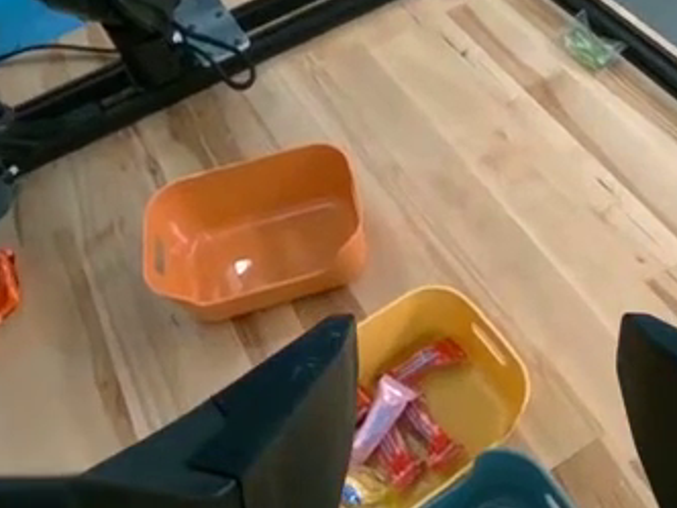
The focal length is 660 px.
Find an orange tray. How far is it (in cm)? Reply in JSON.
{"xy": [255, 243], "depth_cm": 53.2}
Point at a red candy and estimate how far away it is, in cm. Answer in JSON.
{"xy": [437, 356], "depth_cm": 43.9}
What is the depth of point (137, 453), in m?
0.063
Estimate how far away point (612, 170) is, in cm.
53.5
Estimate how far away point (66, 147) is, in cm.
61.7
